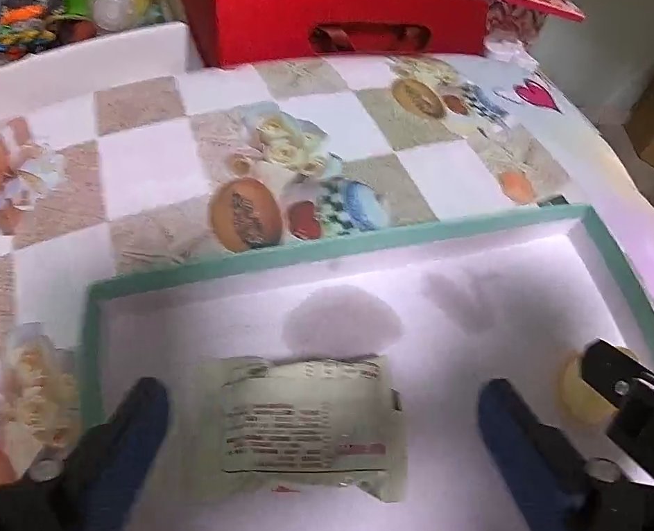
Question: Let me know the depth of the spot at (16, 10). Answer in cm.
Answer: 32.6 centimeters.

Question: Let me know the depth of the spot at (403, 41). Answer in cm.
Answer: 42.5 centimeters.

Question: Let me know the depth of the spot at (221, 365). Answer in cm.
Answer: 18.4 centimeters.

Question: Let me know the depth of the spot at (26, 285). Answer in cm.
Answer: 18.7 centimeters.

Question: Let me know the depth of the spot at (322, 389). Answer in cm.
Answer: 16.6 centimeters.

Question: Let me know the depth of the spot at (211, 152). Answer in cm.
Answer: 25.1 centimeters.

